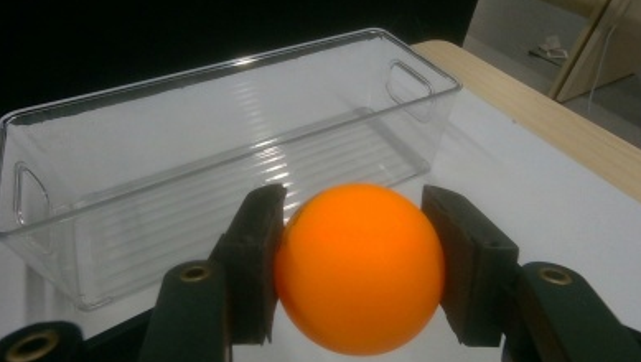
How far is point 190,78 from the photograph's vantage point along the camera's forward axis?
236 mm

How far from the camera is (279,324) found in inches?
7.60

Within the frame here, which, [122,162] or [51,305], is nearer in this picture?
[51,305]

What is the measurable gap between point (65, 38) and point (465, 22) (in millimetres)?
1191

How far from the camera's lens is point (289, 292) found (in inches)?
3.04

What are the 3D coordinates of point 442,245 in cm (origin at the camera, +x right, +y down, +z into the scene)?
(2.8, 1.5, 8.2)

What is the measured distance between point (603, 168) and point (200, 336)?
14.83 inches

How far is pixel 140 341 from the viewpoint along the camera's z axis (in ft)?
0.205

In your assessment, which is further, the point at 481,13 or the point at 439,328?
the point at 481,13

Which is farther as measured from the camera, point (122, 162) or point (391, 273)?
point (122, 162)

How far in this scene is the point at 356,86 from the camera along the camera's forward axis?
30.9cm

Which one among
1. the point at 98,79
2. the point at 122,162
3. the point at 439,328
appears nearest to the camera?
the point at 439,328

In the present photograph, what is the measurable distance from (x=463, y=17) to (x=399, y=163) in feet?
3.938

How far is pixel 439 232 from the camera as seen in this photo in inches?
3.31

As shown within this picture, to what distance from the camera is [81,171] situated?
24.0 centimetres

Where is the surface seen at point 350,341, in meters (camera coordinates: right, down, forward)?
(0.006, 0.034, 0.074)

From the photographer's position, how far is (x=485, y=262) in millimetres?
68

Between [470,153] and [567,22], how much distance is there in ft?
8.021

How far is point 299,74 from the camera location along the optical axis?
0.275 meters

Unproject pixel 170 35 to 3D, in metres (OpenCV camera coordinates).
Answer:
(-0.391, -0.381, 0.937)

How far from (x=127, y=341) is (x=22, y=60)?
1.051 metres

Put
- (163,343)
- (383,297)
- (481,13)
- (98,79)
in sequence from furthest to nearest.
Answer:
1. (481,13)
2. (98,79)
3. (383,297)
4. (163,343)

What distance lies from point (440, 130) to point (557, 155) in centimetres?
12.3
